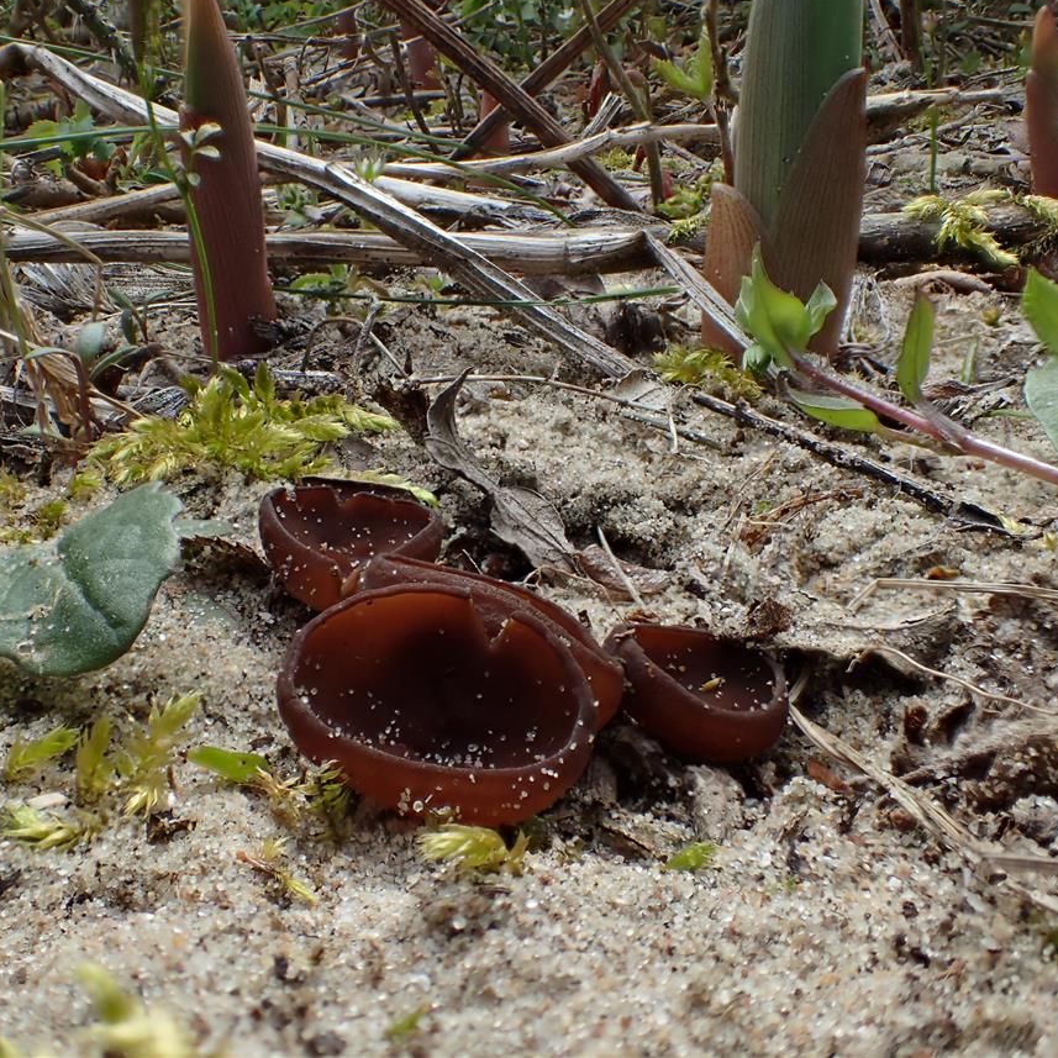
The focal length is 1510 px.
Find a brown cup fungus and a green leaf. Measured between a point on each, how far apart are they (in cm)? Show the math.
Brown cup fungus: at (438, 701), depth ≈ 13.4 cm
Green leaf: at (69, 587), depth ≈ 13.2 cm
Gap in the image plane ≈ 3.4 cm
Depth gap = 13.4 - 13.2 = 0.2 cm
Distance = √(gap in the image plane² + depth gap²) = √(3.4² + 0.2²) = 3.4 cm
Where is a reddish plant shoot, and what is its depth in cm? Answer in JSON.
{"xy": [224, 182], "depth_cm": 17.6}
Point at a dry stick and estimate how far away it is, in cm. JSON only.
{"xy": [375, 212], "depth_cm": 19.4}
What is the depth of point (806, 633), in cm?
13.8
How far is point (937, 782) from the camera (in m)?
0.12
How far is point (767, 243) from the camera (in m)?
0.18
